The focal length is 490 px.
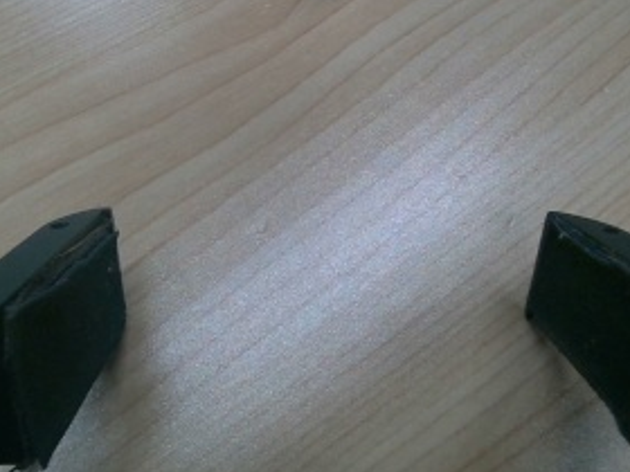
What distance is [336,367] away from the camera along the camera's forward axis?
0.098 metres

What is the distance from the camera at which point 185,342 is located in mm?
98

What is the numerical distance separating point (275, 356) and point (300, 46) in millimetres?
84

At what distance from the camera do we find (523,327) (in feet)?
0.340

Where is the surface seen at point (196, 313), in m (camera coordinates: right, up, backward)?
(-0.025, -0.016, -0.101)

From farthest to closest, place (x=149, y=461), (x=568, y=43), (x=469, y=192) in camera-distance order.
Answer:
(x=568, y=43) > (x=469, y=192) > (x=149, y=461)

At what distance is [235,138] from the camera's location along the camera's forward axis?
0.120 meters

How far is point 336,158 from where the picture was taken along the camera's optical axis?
0.390 feet

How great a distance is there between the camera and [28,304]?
0.062 meters

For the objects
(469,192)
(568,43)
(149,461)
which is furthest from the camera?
(568,43)

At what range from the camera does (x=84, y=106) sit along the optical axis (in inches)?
4.77

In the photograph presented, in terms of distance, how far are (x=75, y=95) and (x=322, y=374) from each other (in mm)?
93

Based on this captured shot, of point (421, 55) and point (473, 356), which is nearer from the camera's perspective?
point (473, 356)

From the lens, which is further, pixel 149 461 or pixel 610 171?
pixel 610 171

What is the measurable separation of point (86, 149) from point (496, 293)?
0.100 m

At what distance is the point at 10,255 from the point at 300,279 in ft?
0.180

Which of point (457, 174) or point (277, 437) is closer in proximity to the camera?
point (277, 437)

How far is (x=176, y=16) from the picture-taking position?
136 millimetres

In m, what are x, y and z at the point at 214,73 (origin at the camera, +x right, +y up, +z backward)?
(-0.026, 0.043, -0.128)

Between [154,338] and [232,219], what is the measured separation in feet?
0.102

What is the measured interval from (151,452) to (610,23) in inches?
6.41

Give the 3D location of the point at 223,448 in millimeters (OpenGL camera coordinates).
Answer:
(-17, -40, -90)

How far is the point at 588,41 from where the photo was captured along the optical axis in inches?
5.52
